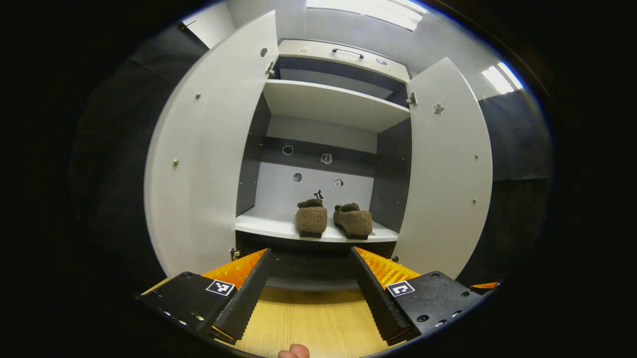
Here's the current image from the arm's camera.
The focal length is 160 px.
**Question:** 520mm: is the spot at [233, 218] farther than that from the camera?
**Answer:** No

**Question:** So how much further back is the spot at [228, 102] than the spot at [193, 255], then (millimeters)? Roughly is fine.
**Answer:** 69

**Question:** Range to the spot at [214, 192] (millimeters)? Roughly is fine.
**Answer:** 260

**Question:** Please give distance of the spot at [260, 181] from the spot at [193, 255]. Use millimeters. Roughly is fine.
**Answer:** 473

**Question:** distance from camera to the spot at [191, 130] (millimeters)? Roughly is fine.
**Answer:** 157

